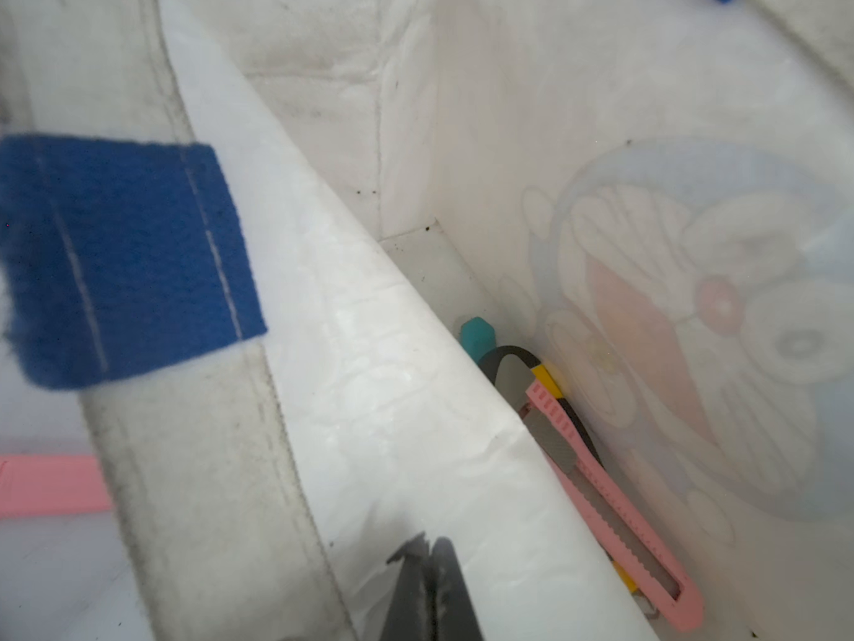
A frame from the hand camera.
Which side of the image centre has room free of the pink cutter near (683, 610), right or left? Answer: Left
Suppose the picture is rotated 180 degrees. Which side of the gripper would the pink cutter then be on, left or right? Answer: Left
